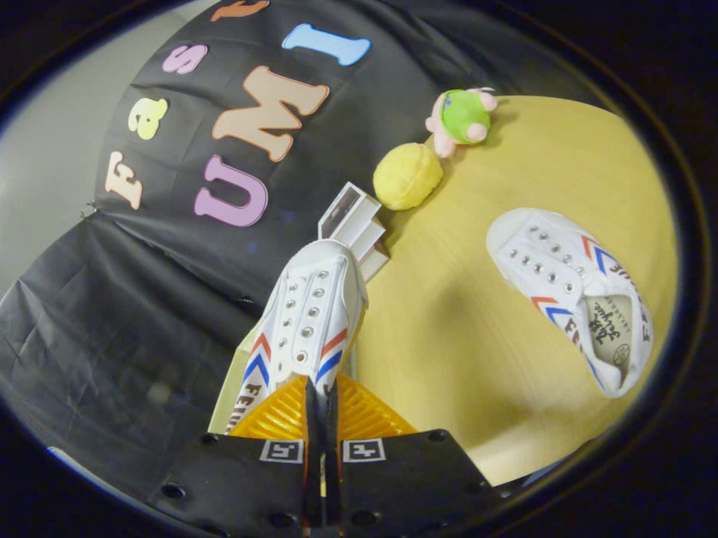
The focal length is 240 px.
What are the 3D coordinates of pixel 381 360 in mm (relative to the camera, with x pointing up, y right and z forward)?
(-159, 37, 351)

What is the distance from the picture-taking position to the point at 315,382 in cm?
11.9

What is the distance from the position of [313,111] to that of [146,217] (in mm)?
1081

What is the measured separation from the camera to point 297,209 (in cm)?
98.2

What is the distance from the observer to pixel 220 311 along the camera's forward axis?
1.022 m

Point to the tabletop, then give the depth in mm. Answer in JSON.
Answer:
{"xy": [454, 351], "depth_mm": 255}

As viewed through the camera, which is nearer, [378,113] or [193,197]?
[378,113]

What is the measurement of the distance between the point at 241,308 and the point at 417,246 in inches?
39.66

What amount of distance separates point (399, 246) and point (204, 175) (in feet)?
3.037

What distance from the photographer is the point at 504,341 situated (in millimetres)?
208

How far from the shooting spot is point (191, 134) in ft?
2.324

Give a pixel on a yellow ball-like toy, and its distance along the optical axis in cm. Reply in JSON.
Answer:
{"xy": [407, 176], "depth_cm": 45.0}

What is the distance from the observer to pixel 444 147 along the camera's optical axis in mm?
431

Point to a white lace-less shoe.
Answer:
(308, 314)

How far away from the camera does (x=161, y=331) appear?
0.766 metres

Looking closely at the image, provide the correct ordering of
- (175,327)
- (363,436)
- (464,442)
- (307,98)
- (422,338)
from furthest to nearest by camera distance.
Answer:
(175,327) → (307,98) → (422,338) → (464,442) → (363,436)

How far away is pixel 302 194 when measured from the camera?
0.940 metres

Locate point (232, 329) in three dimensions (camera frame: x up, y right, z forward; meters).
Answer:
(-0.325, -0.589, 1.011)

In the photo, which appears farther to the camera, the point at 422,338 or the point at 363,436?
the point at 422,338

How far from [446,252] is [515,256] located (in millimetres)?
167
